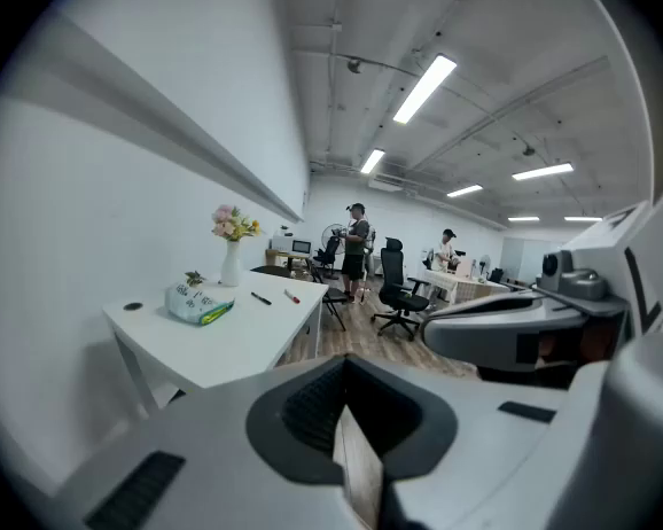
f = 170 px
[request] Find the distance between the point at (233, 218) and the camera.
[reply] Looks like 0.61 meters.
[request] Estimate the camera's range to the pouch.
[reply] The camera is 0.43 meters from the pouch.
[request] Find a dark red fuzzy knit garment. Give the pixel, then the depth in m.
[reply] The camera can't see the dark red fuzzy knit garment from here.
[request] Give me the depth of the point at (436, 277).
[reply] 2.28 meters from the camera.
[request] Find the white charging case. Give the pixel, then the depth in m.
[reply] I don't see a white charging case.
